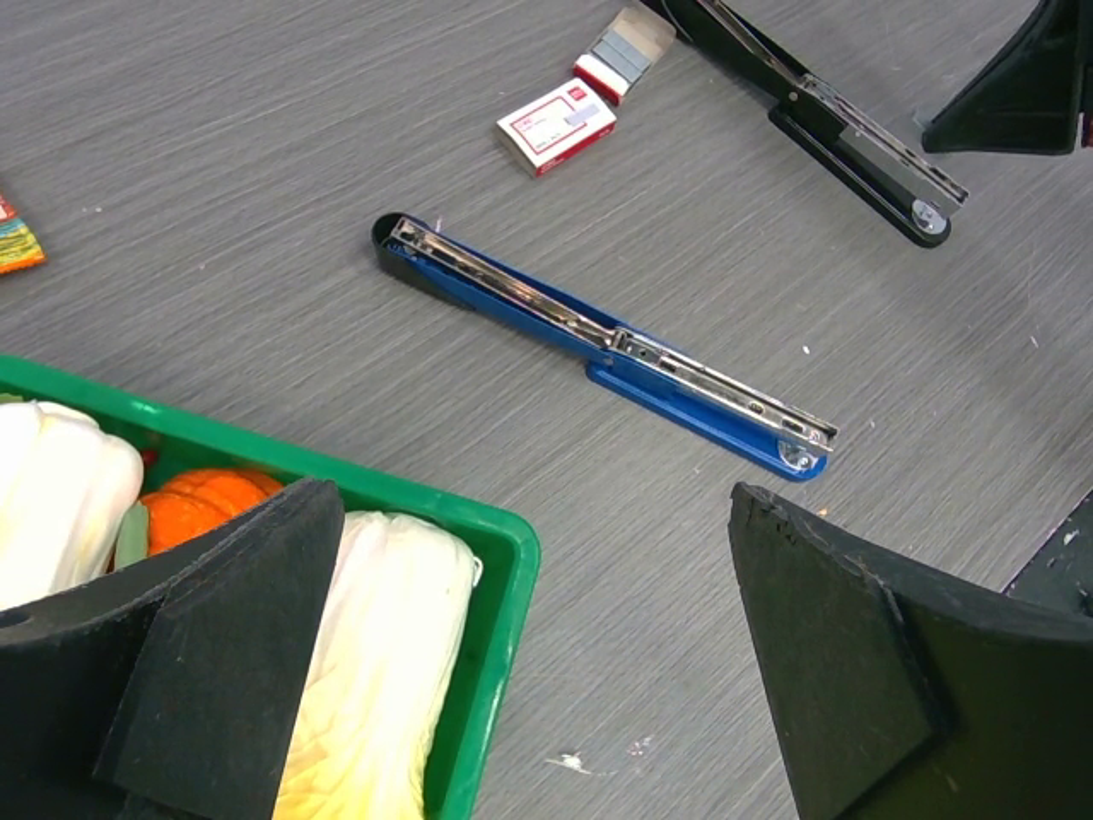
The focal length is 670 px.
Set the gripper width for the small red-and-white box near (555, 127): how wide is it?
=> approx. 4.2 centimetres
